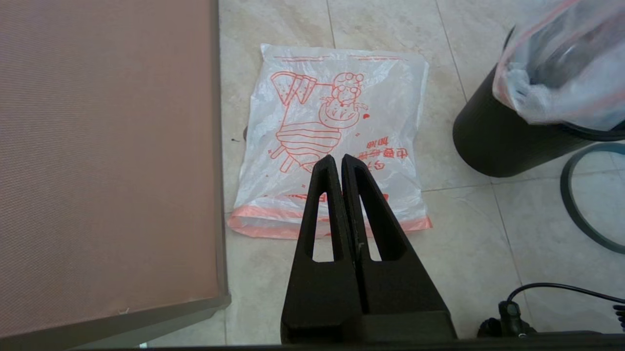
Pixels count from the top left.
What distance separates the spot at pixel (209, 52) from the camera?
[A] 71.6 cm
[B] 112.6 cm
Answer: A
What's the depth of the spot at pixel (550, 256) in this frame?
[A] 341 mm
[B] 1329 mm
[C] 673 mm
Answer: C
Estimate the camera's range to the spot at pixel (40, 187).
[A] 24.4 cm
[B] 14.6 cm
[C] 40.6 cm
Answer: A
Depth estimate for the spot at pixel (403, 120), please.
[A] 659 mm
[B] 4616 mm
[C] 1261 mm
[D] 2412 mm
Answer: A
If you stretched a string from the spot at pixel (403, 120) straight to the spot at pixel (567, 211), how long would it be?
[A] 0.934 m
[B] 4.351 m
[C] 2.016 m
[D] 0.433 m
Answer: D
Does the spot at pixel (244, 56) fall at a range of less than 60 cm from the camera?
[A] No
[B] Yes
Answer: A
